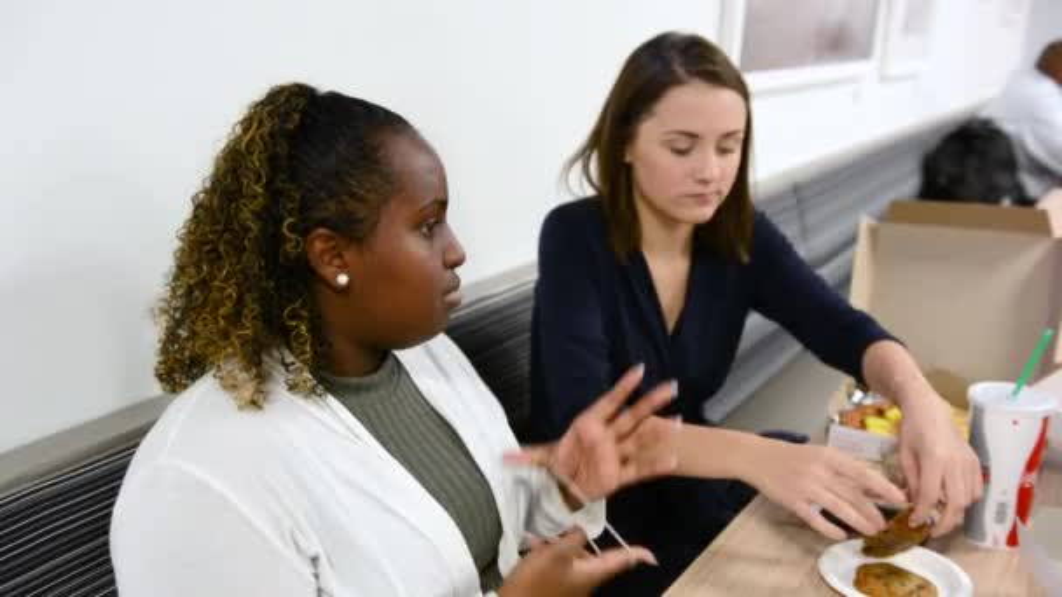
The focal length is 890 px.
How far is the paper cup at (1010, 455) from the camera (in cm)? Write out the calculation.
Edge pixels: (1011, 382), (1007, 547)
Real size: about 18.9 cm
Size in pixels = sqrt((1011 - 1007)^2 + (547 - 382)^2) = 165 px
Depth = focal length * real size / size in pixels = 890 * 18.9 / 165 = 101.9 cm
